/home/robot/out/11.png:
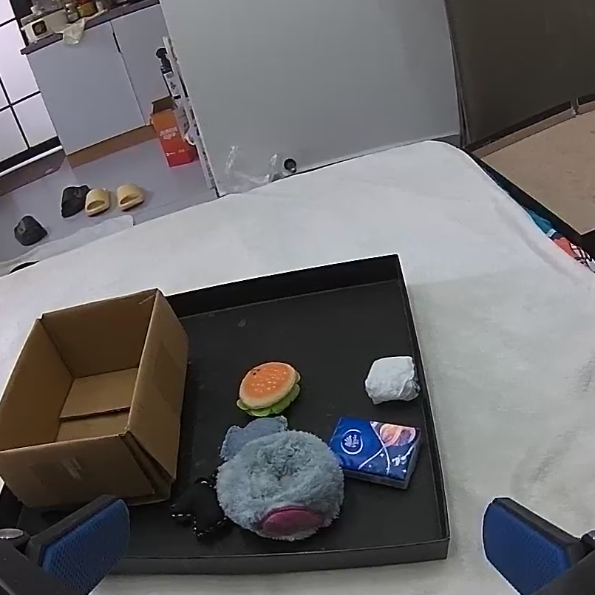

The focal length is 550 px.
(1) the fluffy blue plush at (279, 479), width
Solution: around 9.8 centimeters
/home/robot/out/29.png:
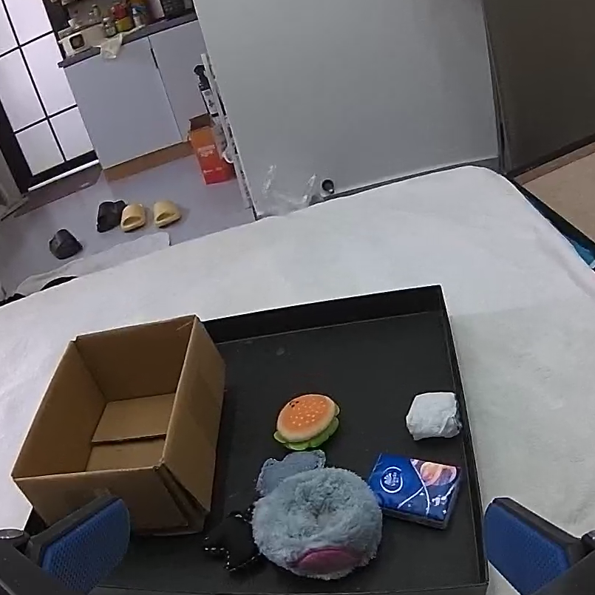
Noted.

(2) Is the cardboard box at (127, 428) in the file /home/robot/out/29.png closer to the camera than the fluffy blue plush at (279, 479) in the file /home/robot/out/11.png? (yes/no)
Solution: no
